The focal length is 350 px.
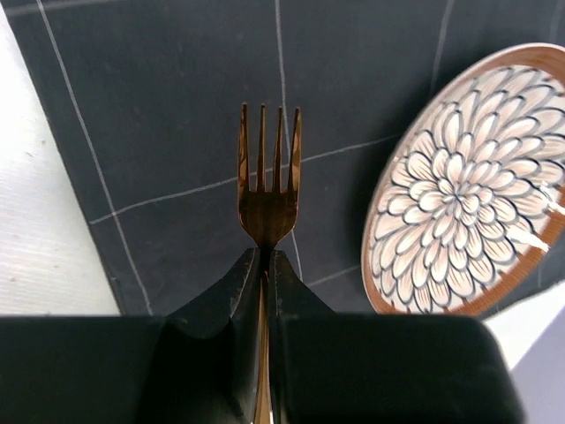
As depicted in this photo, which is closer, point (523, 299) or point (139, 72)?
point (139, 72)

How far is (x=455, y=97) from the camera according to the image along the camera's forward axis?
0.20 metres

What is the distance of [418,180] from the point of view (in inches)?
9.14

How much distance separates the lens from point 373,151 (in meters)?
0.21

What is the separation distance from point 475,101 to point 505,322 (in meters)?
0.30

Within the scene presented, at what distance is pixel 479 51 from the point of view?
0.21 metres

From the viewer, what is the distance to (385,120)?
0.20 meters

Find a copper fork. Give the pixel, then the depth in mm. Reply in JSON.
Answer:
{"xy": [268, 208], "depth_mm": 131}

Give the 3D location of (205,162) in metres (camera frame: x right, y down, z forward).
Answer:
(-0.038, -0.028, 0.176)

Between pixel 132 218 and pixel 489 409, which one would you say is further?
pixel 132 218

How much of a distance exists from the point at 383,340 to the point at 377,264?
8.61 inches

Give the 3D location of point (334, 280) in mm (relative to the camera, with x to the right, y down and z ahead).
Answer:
(39, 44, 245)

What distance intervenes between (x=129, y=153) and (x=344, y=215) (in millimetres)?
133

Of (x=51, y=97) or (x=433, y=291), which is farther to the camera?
(x=433, y=291)

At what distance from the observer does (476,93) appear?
0.21 meters

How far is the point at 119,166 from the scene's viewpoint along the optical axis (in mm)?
162

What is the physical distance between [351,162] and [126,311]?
0.16 meters

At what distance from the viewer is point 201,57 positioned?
154 millimetres
